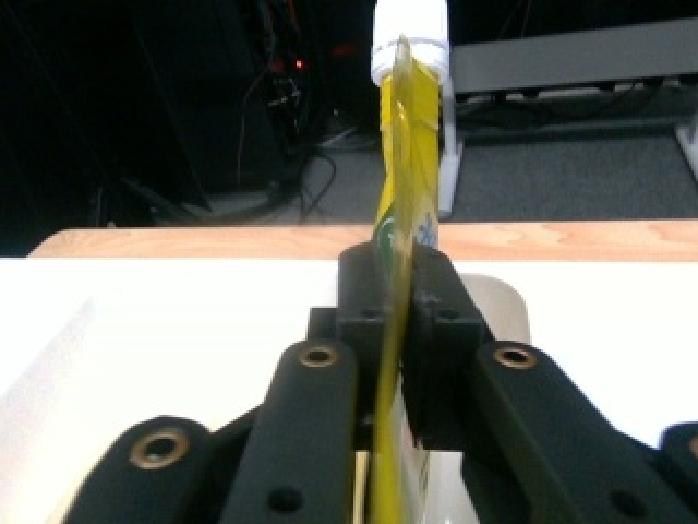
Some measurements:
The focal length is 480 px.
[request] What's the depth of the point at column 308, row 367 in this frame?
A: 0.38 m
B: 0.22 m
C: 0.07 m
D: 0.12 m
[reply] C: 0.07 m
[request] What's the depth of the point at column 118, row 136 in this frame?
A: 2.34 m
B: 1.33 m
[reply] B: 1.33 m
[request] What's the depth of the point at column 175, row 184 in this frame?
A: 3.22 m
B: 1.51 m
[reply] B: 1.51 m
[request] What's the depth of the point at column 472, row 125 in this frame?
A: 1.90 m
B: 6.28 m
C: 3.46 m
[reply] A: 1.90 m
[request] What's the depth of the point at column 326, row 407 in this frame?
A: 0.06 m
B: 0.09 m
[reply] A: 0.06 m
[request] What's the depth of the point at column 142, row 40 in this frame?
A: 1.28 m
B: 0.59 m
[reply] A: 1.28 m
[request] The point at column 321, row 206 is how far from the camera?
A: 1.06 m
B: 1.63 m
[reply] B: 1.63 m
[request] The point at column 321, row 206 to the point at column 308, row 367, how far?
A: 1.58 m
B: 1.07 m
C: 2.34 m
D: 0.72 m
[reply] A: 1.58 m
